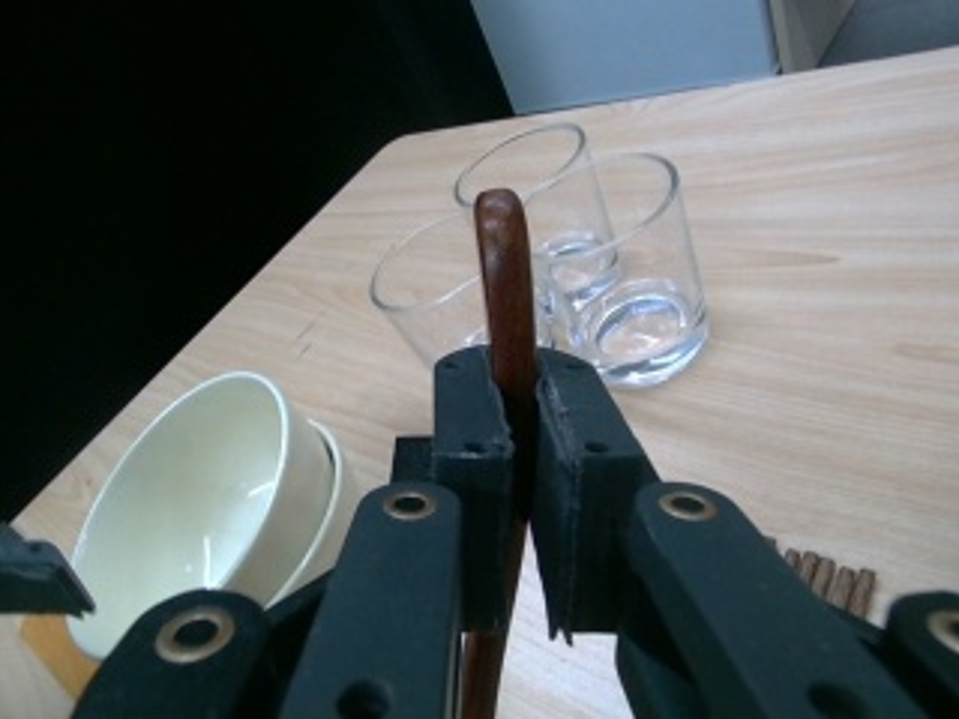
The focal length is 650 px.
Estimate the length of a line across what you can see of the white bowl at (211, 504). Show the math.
Actual size ≈ 11.6 cm
Edges: (82, 649), (302, 415)
Apparent size = sqrt((302 - 82)^2 + (649 - 415)^2) = 321 px
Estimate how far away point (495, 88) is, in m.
1.579
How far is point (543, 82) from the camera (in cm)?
180.0
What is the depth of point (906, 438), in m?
0.230
